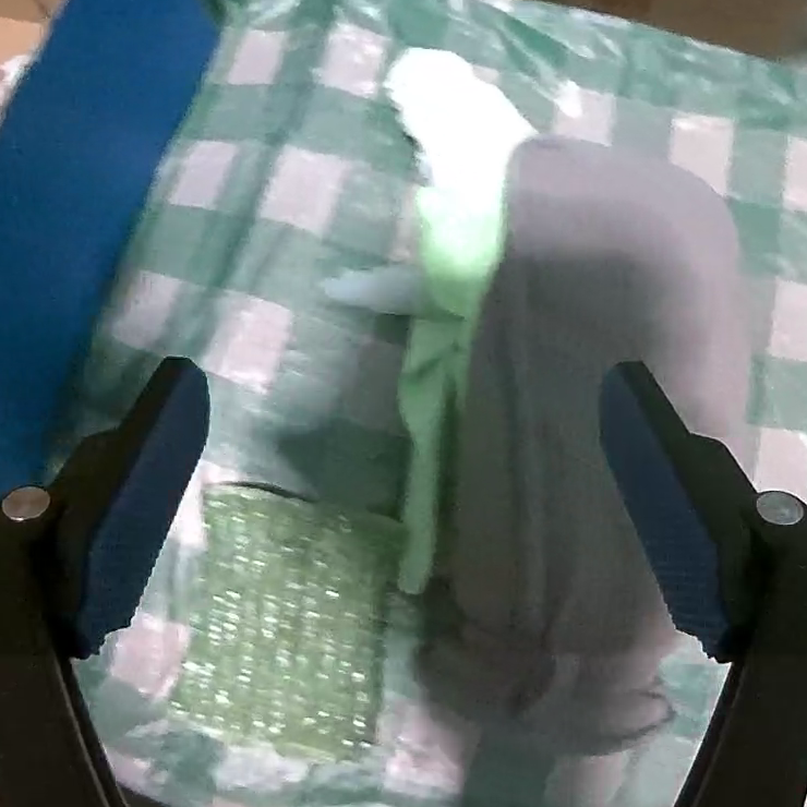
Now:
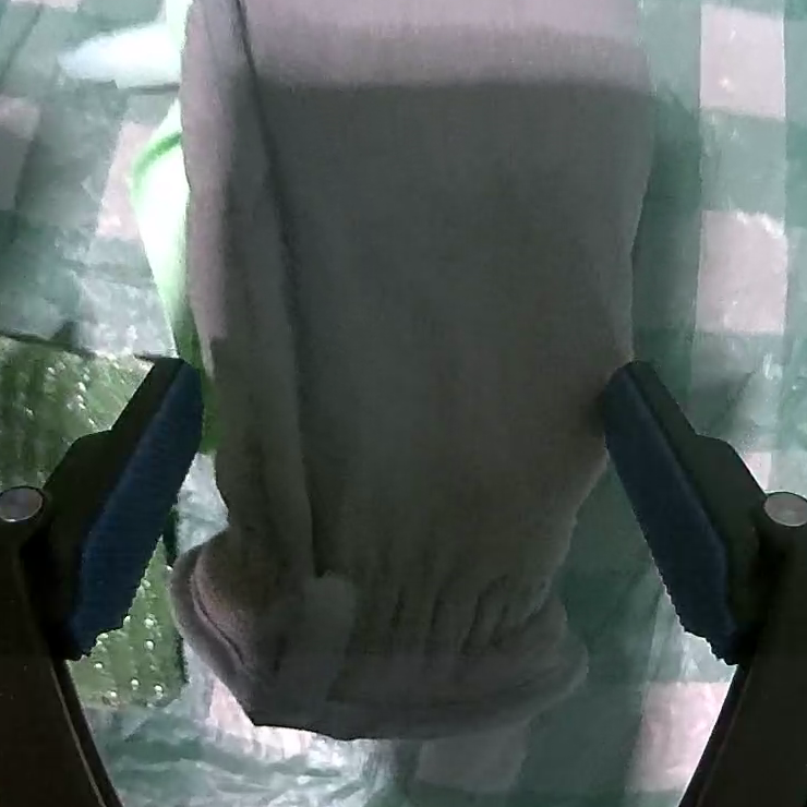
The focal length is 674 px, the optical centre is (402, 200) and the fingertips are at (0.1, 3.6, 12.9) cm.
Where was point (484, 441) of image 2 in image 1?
[642, 571]
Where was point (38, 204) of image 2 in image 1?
[288, 389]
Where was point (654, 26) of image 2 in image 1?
[743, 296]
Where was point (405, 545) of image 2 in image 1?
[602, 638]
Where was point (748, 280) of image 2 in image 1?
[785, 475]
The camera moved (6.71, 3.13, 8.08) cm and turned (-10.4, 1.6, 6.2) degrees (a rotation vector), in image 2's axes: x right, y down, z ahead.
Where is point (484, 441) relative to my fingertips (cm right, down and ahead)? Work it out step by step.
Match in image 1: (642, 571)
Lens distortion: too large to triangulate
Depth ≈ 11.4 cm
Right of the camera ≈ 1.5 cm
Down from the camera ≈ 4.3 cm
Offset = (right, down, depth) − fingertips = (1.5, 4.3, 11.4) − (0.1, 3.6, 12.9) = (1.4, 0.7, -1.5) cm
If I closed now, would that point be between the fingertips? yes
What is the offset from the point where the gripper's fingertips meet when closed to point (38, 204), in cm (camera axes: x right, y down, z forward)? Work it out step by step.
Match in image 1: (288, 389)
Lens distortion: too large to triangulate
Depth ≈ 18.8 cm
Right of the camera ≈ -11.3 cm
Down from the camera ≈ 0.1 cm
Offset = (right, down, depth) − fingertips = (-11.3, 0.1, 18.8) − (0.1, 3.6, 12.9) = (-11.4, -3.5, 5.9) cm
If I closed now, would that point be between the fingertips? no
